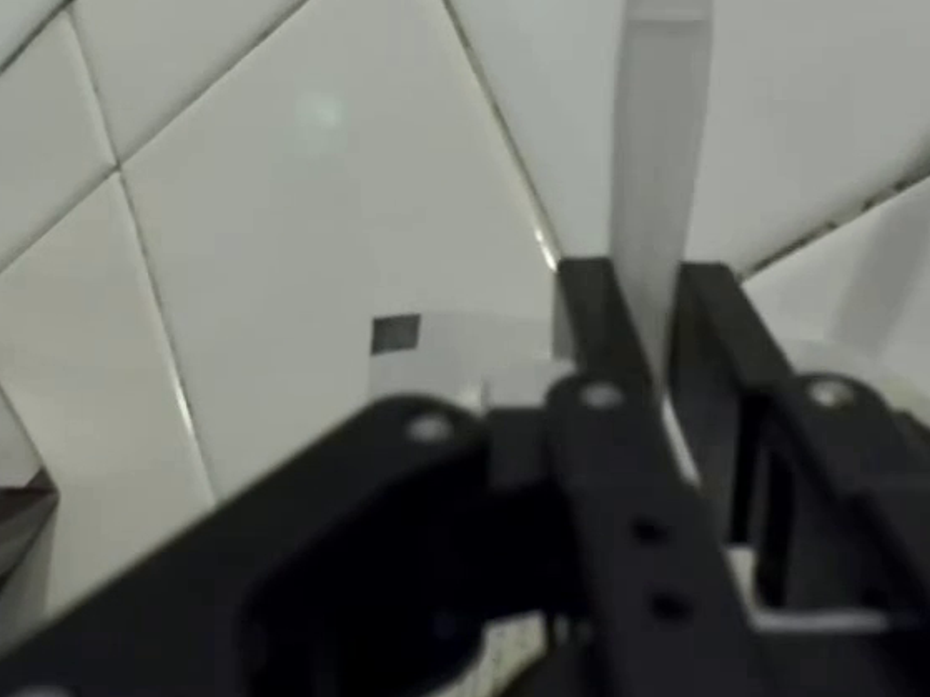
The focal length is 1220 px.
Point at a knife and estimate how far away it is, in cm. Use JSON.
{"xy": [666, 77], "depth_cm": 16.5}
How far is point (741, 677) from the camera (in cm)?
7.9
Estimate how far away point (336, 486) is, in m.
0.110
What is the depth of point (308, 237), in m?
0.290
